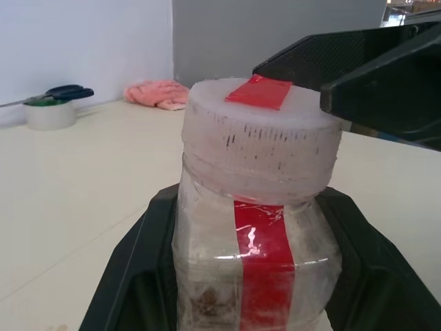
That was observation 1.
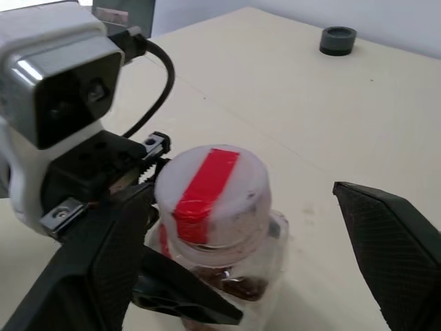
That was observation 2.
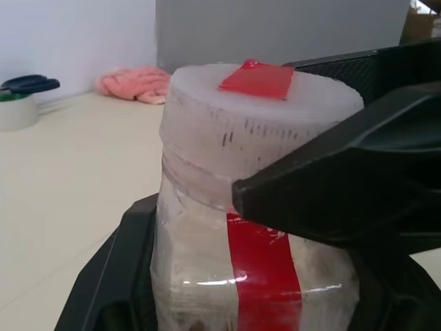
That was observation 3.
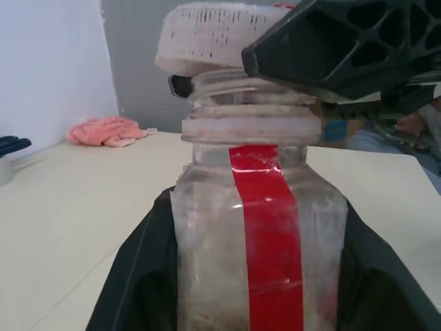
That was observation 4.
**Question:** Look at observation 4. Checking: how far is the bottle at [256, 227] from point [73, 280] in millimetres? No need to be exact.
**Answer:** roughly 286 millimeters

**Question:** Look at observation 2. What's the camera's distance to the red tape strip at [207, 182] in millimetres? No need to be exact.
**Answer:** roughly 96 millimeters

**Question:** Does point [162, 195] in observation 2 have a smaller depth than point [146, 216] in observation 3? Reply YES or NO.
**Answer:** NO

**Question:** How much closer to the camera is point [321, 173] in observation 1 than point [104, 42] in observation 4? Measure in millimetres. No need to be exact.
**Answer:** 693 millimeters

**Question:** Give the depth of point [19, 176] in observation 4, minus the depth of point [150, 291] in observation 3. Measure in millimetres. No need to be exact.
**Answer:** 451 millimeters

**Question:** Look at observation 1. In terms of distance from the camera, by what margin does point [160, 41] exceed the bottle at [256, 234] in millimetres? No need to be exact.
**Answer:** roughly 710 millimeters

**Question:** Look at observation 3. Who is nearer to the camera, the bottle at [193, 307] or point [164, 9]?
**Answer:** the bottle at [193, 307]

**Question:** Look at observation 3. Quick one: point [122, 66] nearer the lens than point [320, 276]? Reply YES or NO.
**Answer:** NO

